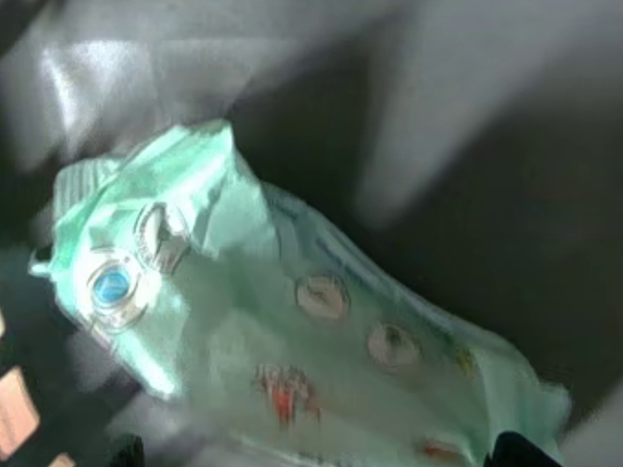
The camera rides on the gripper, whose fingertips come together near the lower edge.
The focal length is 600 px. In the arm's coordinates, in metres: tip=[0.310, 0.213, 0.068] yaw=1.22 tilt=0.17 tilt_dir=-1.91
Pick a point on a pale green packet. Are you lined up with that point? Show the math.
Pale green packet: pixel (237, 302)
Where the gripper would land: (315, 433)
Error right in the image: about -0.016 m
Error up in the image: about 0.018 m
Image right, in the arm's axes = (cos(yaw), sin(yaw)) = (cos(1.22), sin(1.22)) = (0.344, 0.939)
Image up, in the arm's axes = (-sin(yaw), cos(yaw)) = (-0.939, 0.344)
Move = error right * image right + error up * image up = -0.016 * (0.344, 0.939) + 0.018 * (-0.939, 0.344) = (-0.022, -0.009) m
Target = tip + move = (0.310, 0.213) + (-0.022, -0.009) = (0.288, 0.204) m
Length of the move = sqrt((-0.022)^2 + (-0.009)^2) = 0.024 m
Lined up (within 0.02 m)? 0.024 >= 0.02, so no
